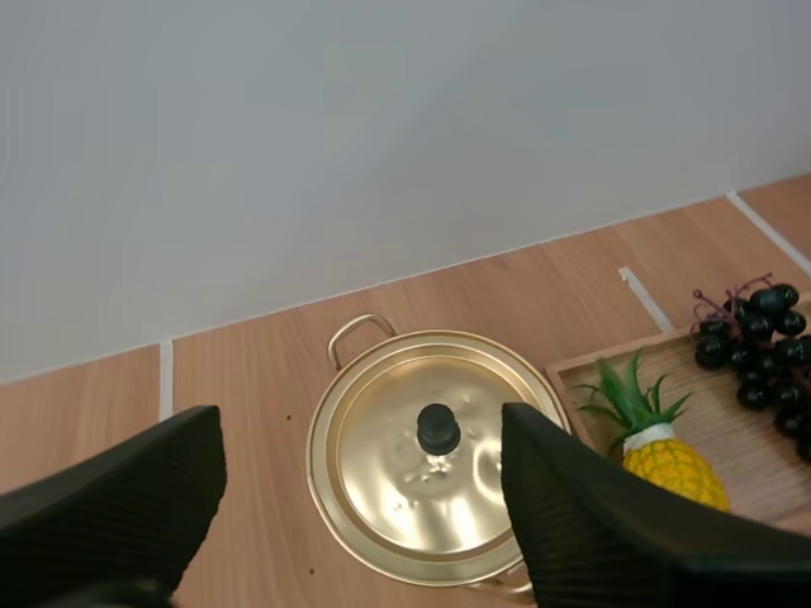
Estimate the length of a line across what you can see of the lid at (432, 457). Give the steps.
Physical span ≈ 16.6 cm
Edges: (405, 579), (461, 332)
Apparent span = √((461 - 405)² + (579 - 332)²) = 253 px
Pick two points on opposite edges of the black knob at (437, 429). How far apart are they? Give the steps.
Physical span ≈ 2.4 cm
Edges: (417, 436), (456, 423)
Apparent span = √((456 - 417)² + (436 - 423)²) = 41 px
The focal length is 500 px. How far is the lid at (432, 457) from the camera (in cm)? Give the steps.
Depth = focal length · physical span / apparent span = 500 · 16.6 / 253 = 32.8 cm
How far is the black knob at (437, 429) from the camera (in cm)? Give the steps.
Depth = focal length · physical span / apparent span = 500 · 2.4 / 41 = 29.3 cm
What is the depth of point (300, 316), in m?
0.485
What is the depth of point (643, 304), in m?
0.459
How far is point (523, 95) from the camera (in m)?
0.375
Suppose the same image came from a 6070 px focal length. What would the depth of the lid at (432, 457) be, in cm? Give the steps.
Depth = focal length · physical span / apparent span = 6070 · 16.6 / 253 = 398.3 cm
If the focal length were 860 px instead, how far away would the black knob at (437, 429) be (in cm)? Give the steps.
Depth = focal length · physical span / apparent span = 860 · 2.4 / 41 = 50.3 cm
